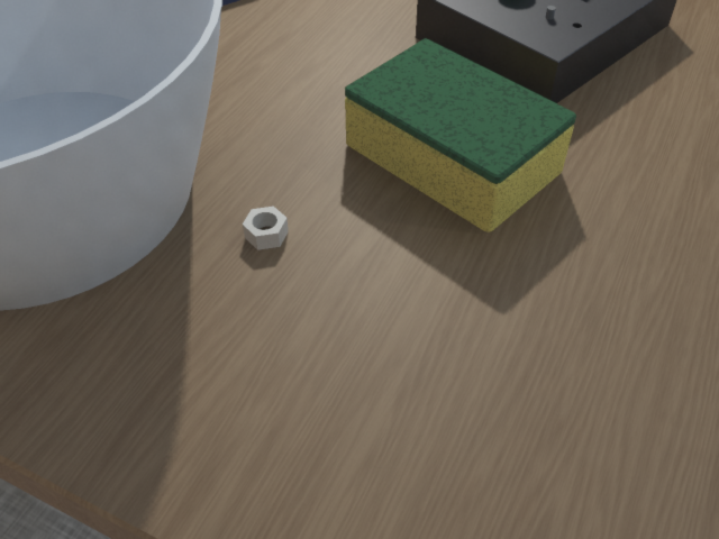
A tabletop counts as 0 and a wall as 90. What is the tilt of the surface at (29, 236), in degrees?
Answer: 73
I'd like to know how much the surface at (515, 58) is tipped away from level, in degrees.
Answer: 90
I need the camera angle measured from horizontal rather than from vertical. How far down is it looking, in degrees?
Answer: 49
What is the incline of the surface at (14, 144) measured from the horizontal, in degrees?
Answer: 0
